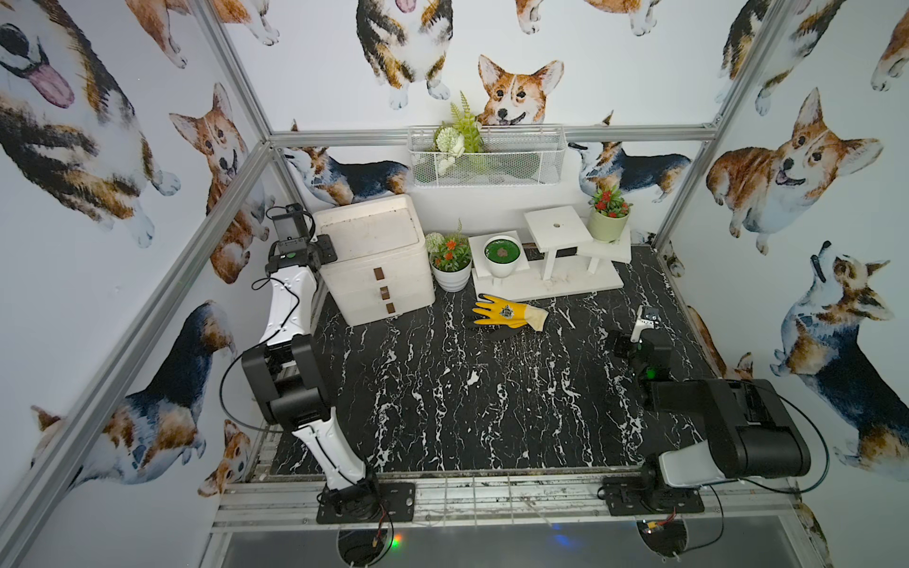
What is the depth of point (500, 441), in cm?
83.6
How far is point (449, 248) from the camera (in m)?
0.984
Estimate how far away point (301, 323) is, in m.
0.527
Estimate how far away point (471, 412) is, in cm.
88.0
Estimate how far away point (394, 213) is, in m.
1.010
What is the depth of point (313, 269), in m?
0.664
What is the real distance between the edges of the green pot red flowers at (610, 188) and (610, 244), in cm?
17.5
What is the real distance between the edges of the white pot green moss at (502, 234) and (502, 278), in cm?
11.6
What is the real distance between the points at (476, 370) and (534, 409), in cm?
17.8
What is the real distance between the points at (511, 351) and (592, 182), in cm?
57.1
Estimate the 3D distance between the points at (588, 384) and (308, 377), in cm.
69.4
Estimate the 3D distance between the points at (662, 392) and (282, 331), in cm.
66.3
